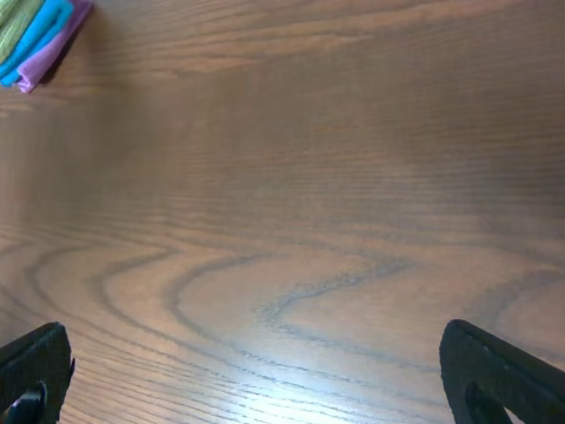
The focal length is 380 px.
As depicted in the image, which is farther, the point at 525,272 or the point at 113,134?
the point at 113,134

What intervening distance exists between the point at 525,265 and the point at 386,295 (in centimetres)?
8.1

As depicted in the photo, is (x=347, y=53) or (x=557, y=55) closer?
(x=557, y=55)

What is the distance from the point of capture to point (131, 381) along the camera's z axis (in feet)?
1.070

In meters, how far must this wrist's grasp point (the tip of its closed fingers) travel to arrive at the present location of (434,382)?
0.190

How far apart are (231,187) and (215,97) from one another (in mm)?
96

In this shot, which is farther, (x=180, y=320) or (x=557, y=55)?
(x=180, y=320)

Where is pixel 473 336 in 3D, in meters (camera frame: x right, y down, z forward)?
(0.041, 0.027, 0.087)

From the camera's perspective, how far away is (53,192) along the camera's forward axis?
43.0 cm

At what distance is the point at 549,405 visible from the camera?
6.6cm

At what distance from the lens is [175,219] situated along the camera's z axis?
13.66 inches

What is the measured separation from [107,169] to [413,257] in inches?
12.56

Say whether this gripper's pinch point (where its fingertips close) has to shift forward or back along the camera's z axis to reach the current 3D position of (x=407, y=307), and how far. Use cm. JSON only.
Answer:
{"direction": "forward", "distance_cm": 16.1}

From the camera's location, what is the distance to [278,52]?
0.345 metres

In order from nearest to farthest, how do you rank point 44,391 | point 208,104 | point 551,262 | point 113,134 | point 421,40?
point 44,391 < point 551,262 < point 421,40 < point 208,104 < point 113,134

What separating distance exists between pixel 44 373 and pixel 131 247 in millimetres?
296

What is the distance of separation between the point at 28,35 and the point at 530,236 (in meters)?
0.561

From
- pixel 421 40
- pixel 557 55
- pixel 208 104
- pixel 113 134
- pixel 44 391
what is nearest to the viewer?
pixel 44 391

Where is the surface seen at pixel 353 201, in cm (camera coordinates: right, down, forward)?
(5.1, -0.7, 28.5)

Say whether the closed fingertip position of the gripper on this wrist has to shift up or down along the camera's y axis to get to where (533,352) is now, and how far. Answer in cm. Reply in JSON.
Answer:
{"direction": "down", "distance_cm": 4.4}

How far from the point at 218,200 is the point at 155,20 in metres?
0.247

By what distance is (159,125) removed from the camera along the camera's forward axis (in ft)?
1.258

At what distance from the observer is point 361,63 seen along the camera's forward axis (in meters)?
0.309

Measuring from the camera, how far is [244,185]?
32.6 centimetres

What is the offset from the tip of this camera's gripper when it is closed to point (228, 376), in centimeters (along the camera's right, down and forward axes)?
(-3.3, 9.2, 19.8)

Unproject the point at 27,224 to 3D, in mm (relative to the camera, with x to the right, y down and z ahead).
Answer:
(-309, 15, 436)

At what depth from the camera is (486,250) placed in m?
0.246
